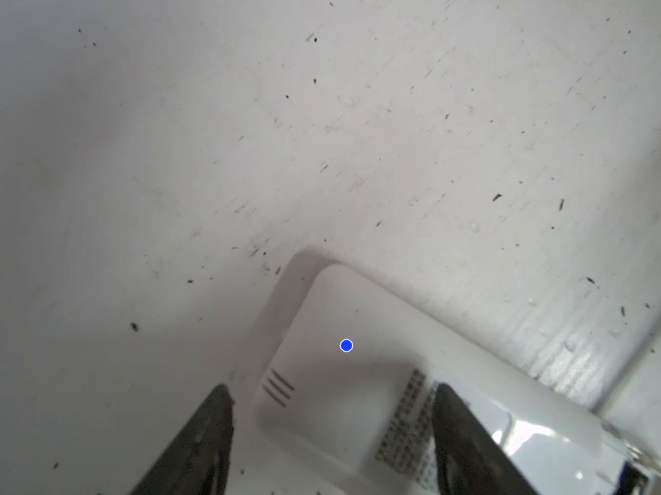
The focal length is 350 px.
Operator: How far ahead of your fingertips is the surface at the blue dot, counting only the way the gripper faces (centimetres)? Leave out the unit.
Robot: 1.3
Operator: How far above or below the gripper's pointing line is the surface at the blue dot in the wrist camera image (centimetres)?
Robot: 0.6 up
